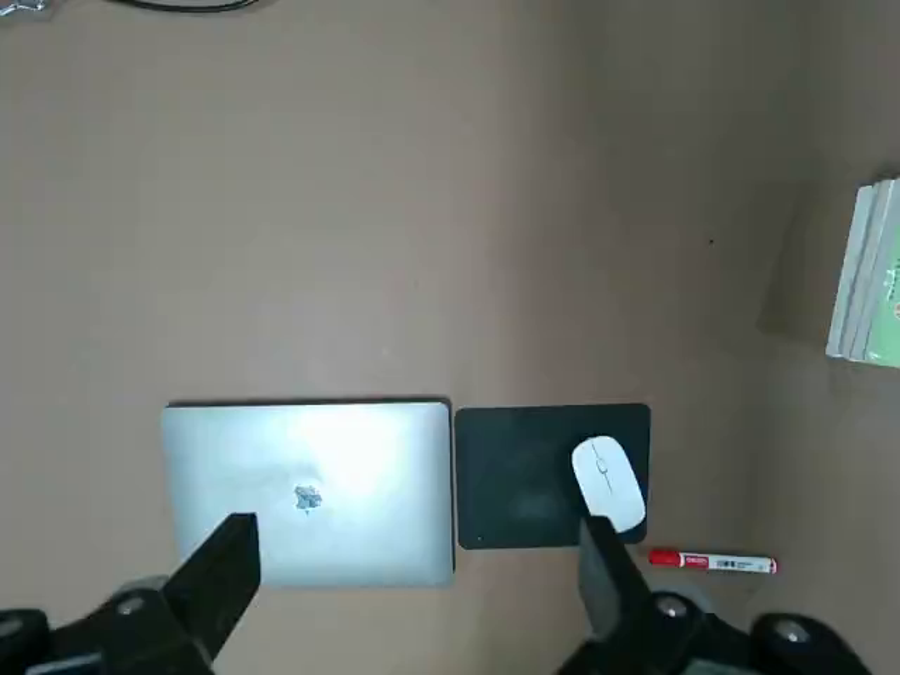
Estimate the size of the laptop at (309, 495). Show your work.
Real span ≈ 30.4 cm
Opposite edges: (171, 497), (450, 493)
Apparent span = √((450 - 171)² + (497 - 493)²) = 279 px
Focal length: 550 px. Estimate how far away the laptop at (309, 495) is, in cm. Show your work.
Distance = focal length × real span / apparent span = 550 × 30.4 / 279 = 59.9 cm
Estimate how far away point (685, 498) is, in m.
0.598
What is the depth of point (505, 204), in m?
0.544
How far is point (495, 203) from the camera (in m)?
0.544
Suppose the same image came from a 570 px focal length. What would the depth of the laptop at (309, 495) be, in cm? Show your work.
Distance = focal length × real span / apparent span = 570 × 30.4 / 279 = 62.1 cm
